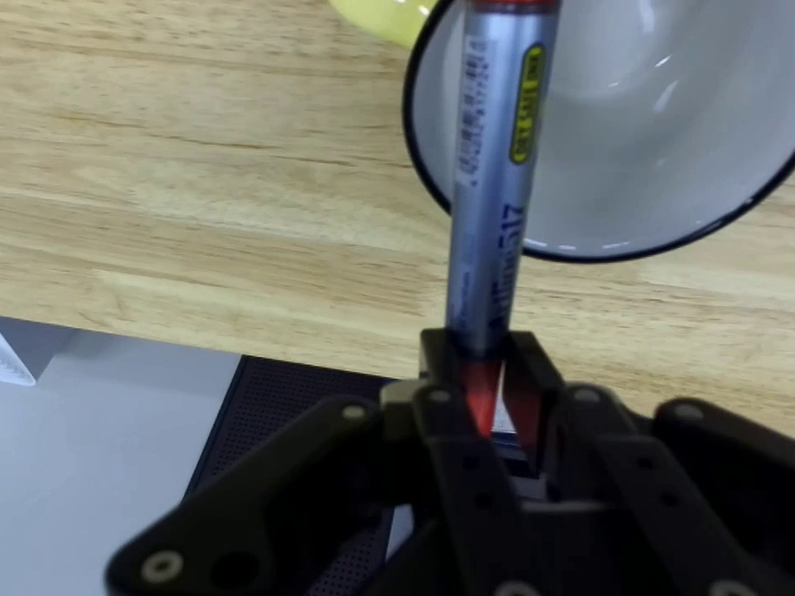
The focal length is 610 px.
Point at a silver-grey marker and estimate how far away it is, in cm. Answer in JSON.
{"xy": [511, 26], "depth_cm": 11.4}
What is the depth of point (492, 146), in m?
0.129
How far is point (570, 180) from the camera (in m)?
0.193
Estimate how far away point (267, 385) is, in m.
1.026
